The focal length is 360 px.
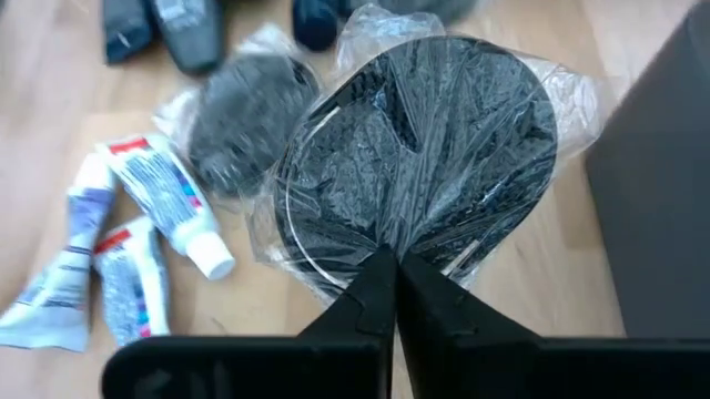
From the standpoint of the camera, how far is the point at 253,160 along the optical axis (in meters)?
0.195

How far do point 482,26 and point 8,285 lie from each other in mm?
317

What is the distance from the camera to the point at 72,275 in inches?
6.82

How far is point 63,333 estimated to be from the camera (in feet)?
0.549

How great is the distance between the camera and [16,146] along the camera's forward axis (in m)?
0.223

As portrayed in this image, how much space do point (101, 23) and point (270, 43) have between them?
131 millimetres

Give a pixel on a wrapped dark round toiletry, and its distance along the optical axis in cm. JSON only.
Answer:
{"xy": [416, 155], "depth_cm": 11.1}

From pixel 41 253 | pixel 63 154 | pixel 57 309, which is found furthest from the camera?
pixel 63 154

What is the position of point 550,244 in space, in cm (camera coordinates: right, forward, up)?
(9.9, 18.2, -2.2)

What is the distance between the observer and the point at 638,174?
0.151 meters

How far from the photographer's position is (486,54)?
11.6 cm

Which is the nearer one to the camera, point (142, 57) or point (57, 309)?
point (57, 309)

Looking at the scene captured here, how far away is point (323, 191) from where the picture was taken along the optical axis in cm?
11.3

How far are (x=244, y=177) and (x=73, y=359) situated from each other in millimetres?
122

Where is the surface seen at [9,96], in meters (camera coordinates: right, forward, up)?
(-0.230, 0.237, 0.070)

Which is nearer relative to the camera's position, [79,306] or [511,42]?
[79,306]

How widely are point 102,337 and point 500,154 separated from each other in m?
0.202

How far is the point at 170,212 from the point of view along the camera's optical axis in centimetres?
18.4
